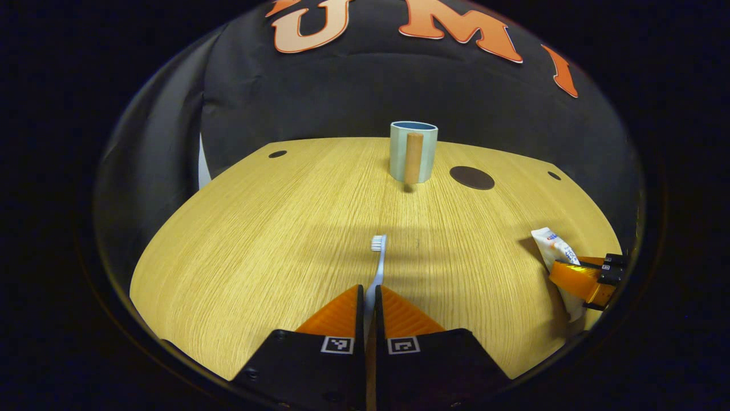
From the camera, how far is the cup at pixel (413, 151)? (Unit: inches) Maybe 9.2 in.
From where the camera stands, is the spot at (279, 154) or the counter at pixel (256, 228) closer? Going with the counter at pixel (256, 228).
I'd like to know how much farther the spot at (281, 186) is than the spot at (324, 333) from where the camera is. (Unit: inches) The spot at (281, 186) is farther by 9.5 in.
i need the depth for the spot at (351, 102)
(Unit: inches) Close to 17.6 in.
